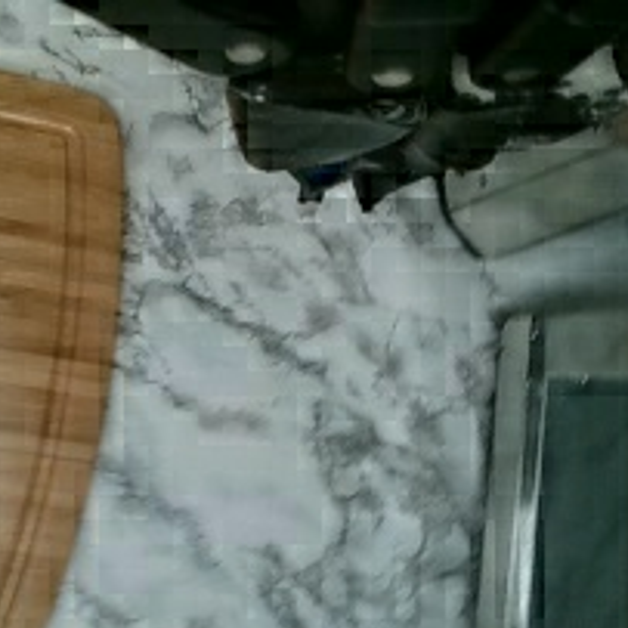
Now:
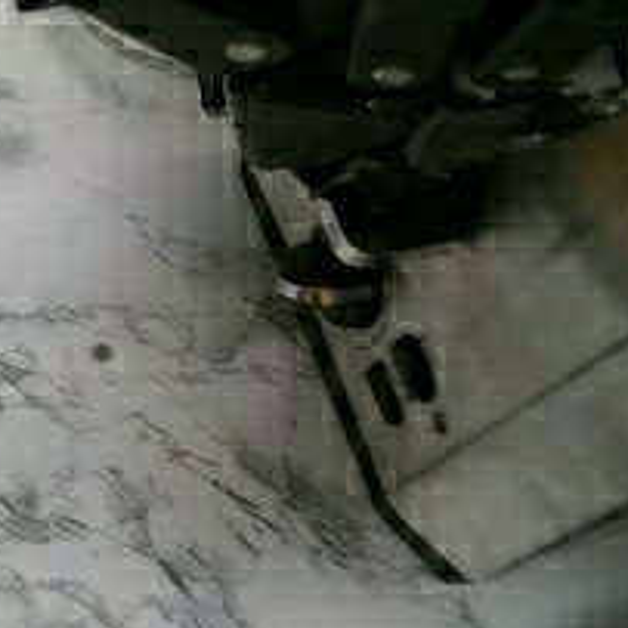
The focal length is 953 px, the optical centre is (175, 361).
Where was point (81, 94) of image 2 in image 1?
out of view
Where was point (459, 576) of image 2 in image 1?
[483, 256]
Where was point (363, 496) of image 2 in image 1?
[436, 208]
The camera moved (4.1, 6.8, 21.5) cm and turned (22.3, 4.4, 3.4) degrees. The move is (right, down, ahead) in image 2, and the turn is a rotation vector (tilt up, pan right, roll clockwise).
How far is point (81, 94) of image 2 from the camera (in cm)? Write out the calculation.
Same point in image 1: out of view, so can't triangulate
Estimated depth ≈ 31.1 cm
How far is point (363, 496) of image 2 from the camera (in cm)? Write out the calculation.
Same point in image 1: (436, 208)
Lens distortion: small
Without the rotation = (436, 208) rotated by (-22.3, -4.4, -3.4) degrees = (362, 570)
Shift in y = 570 − 496 = 74 px
Pixels from centre = 570 − 361 = 209 px
Depth = (focal length × move down − pixels from centre × move ahead) / shift = (953 × 6.8 − 209 × 21.5) / 74 = (6480.4 − 4493.5) / 74 = 1986.9 / 74 = 26.9 cm
